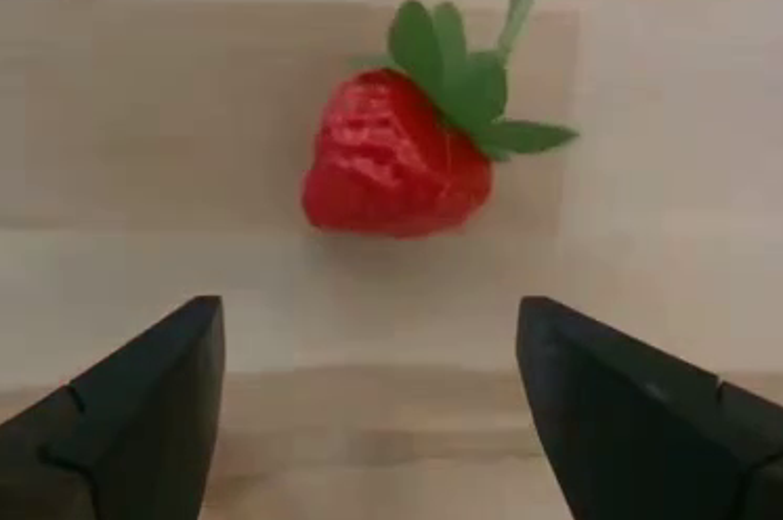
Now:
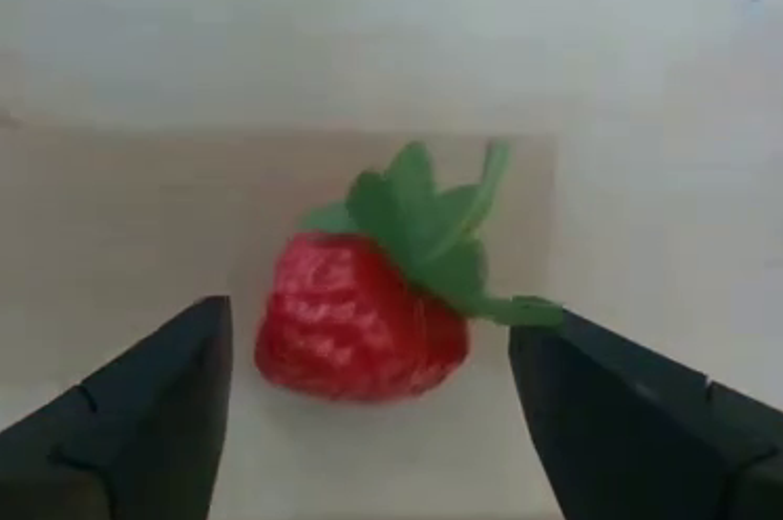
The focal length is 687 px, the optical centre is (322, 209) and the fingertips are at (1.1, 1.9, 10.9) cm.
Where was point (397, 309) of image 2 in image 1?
[429, 134]
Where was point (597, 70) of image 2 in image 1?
out of view
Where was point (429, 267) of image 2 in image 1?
[452, 90]
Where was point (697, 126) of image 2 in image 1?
[710, 12]
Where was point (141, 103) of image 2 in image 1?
out of view
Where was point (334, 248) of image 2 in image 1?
[373, 81]
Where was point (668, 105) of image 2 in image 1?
out of view
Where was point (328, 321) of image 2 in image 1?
[369, 143]
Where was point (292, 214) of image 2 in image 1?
[338, 70]
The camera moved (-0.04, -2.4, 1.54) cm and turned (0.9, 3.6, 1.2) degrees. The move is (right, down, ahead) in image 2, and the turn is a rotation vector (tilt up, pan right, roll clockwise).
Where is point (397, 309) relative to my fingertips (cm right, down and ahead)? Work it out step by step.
In image 1: (429, 134)
Lens distortion: small
Corrected for the turn = (429, 134) rotated by (-0.9, -3.6, -1.2) degrees = (384, 144)
Parallax in y = 144 - 309 = -165 px
Pixels from centre = 144 - 209 = -65 px
Depth = (focal length × move down - pixels from centre × move ahead) / parallax = (687 × (-2.4) - (-65) × 1.54) / (-165) = (-1648.8 - (-100.1)) / (-165) = -1548.7 / (-165) = 9.4 cm
Right of the camera = (x - centre x) × depth / focal length = (397 - 322) × 9.4 / 687 = 1.0 cm
Down from the camera = (y - centre y) × depth / focal length = (309 - 209) × 9.4 / 687 = 1.4 cm
From the fingertips = (right, down, depth) - fingertips = (1.0, 1.4, 9.4) - (1.1, 1.9, 10.9) = (-0.1, -0.5, -1.5) cm
If I closed now, would that point be between the fingertips? yes
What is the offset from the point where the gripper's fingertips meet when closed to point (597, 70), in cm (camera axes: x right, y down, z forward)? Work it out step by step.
In image 1: out of view, so can't triangulate
Depth ≈ 12.1 cm
Right of the camera = (x - centre x) × depth / focal length = (597 - 322) × 12.1 / 687 = 4.8 cm
Down from the camera = (y - centre y) × depth / focal length = (70 - 209) × 12.1 / 687 = -2.4 cm
From the fingertips = (right, down, depth) - fingertips = (4.8, -2.4, 12.1) - (1.1, 1.9, 10.9) = (3.7, -4.3, 1.2) cm
If I closed now, would that point be between the fingertips? no
